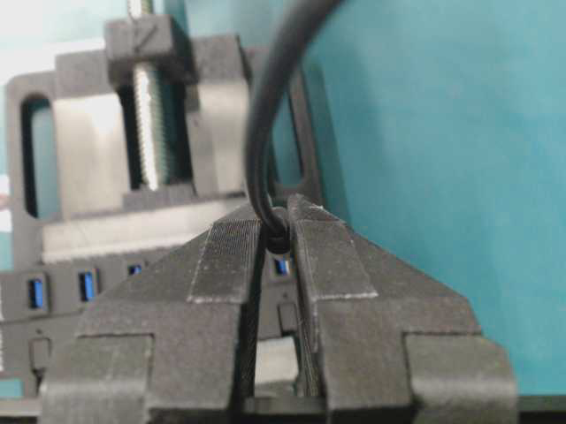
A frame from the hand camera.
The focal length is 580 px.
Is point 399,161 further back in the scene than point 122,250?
yes
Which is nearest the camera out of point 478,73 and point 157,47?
point 157,47
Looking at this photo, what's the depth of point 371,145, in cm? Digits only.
32.3
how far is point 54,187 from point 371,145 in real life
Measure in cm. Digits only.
17.5
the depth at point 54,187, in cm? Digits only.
30.7
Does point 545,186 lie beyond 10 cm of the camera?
yes
